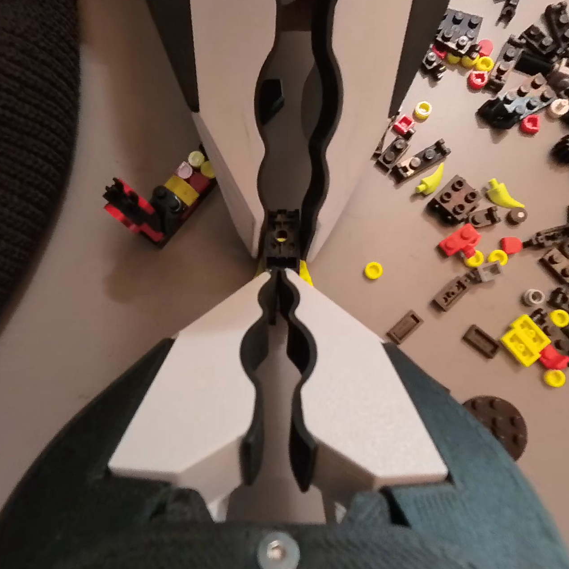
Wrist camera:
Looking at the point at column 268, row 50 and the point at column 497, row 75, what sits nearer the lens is the point at column 268, row 50.
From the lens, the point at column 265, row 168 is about 18.4 centimetres away.
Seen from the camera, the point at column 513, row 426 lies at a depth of 15.9 centimetres.
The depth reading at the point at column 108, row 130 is 18.8 centimetres.
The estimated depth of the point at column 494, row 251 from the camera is 17.2 centimetres.
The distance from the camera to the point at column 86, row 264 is 17.6 centimetres.
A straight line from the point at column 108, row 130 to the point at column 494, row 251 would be 19.9 centimetres long.
